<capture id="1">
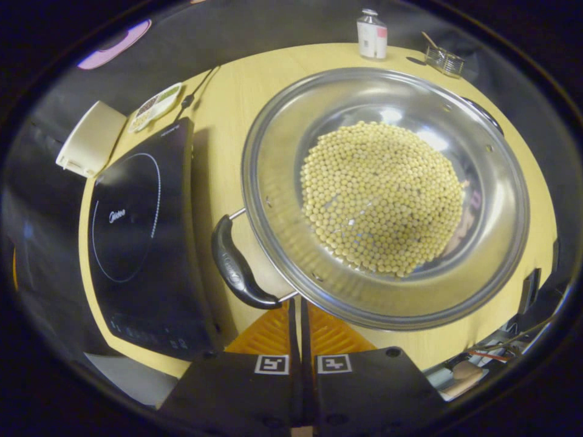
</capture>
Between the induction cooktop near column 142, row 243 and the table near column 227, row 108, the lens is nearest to the induction cooktop.
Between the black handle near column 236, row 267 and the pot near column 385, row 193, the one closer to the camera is the black handle.
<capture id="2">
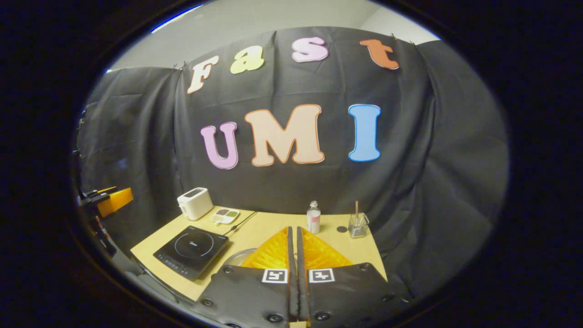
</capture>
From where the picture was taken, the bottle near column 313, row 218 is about 23.9 inches away.
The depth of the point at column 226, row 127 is 28.0 inches.
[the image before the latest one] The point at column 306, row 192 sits 7.8 inches from the camera.
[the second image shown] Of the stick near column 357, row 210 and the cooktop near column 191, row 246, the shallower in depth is the cooktop.
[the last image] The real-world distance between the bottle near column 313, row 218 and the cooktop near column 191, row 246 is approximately 22.7 inches.
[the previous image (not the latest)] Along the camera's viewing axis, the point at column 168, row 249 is 6.6 inches out.
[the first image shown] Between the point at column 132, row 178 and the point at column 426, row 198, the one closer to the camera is the point at column 426, row 198.
